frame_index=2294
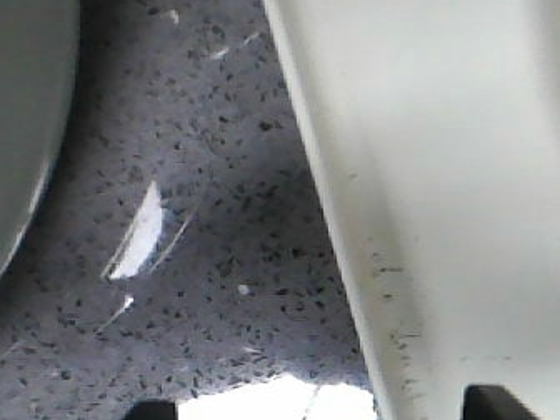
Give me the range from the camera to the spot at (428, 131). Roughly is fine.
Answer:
20 centimeters.
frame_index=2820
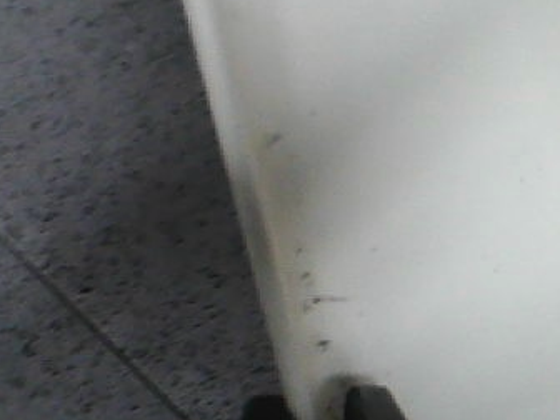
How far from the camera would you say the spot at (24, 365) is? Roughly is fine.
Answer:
24 centimeters.
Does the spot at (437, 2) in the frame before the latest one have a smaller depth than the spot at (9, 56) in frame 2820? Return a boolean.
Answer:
True
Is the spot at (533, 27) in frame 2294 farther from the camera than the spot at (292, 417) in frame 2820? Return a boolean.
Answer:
True
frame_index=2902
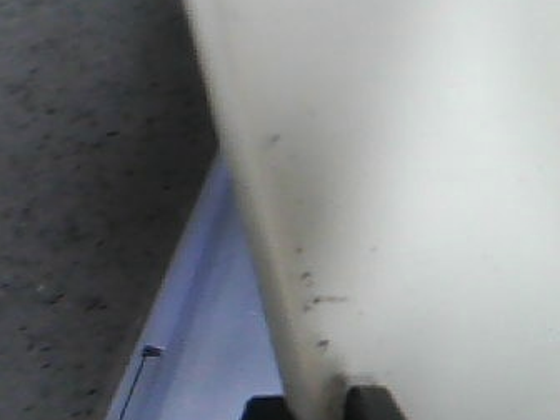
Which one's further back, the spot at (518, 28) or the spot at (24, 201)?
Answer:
The spot at (24, 201).
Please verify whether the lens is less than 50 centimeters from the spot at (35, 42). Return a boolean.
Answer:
True
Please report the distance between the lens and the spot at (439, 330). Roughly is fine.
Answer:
13 centimeters.
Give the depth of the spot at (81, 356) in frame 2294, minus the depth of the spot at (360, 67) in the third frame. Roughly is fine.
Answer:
9 centimeters.
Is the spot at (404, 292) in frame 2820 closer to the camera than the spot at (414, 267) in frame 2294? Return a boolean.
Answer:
True
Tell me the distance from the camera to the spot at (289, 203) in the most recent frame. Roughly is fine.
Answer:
13 centimeters.
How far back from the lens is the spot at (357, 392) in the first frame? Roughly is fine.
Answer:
20 centimeters.
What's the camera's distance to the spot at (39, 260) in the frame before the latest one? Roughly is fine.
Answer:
25 centimeters.
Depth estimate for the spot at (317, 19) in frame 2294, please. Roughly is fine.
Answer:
20 centimeters.
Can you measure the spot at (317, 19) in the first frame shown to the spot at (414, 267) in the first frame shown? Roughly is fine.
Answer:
6 centimeters.
